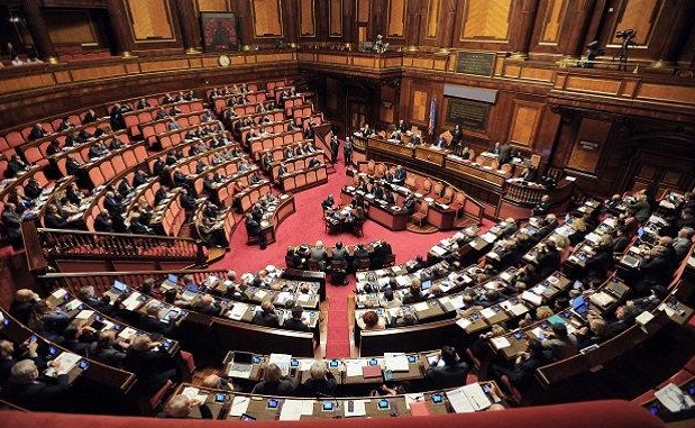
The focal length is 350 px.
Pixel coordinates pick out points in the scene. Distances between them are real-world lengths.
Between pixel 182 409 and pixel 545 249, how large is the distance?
5.98 m

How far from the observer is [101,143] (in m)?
9.14

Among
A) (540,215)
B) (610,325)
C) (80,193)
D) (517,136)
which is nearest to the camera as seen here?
(610,325)

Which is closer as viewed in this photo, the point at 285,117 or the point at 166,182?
the point at 166,182

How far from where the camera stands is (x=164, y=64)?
1302cm

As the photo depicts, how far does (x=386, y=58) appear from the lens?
43.6 feet

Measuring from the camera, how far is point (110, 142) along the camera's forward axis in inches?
384

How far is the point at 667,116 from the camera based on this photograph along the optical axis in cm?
730

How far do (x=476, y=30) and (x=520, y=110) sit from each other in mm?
3120

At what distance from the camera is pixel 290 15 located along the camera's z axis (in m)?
16.3

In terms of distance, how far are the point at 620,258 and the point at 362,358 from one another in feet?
15.2

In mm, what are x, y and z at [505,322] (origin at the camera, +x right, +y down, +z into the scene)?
(2256, 1555, 5055)

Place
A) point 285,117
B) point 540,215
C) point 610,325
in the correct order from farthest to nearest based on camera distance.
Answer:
1. point 285,117
2. point 540,215
3. point 610,325

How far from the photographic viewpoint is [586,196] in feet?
32.1

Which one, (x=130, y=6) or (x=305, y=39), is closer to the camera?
(x=130, y=6)

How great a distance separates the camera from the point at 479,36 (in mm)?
11608

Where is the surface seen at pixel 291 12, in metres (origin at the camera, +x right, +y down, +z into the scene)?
(-2.60, -9.29, 16.26)

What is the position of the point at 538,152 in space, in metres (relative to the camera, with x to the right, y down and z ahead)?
(5.72, -1.85, 10.65)

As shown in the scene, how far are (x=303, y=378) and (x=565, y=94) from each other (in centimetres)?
895

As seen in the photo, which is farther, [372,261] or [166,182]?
[166,182]

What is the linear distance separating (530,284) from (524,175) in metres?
4.80

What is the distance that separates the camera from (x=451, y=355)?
165 inches

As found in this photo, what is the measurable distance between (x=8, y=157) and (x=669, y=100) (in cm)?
1418
